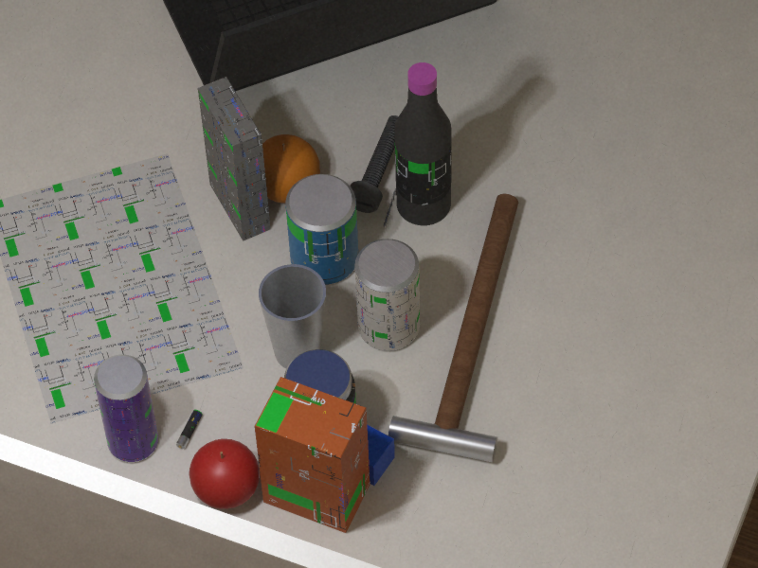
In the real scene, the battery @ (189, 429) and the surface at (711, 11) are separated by 2.6 ft, point to point.
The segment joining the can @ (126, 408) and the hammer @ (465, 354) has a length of 1.2 ft.
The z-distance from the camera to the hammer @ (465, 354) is 9.0 ft.
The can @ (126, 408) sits 8.6 ft from the camera.
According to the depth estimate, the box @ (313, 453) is 8.4 ft from the camera.
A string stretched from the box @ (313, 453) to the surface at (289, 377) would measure 0.4 ft.
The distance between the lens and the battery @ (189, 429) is 9.0 ft.
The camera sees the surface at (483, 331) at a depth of 9.1 ft.
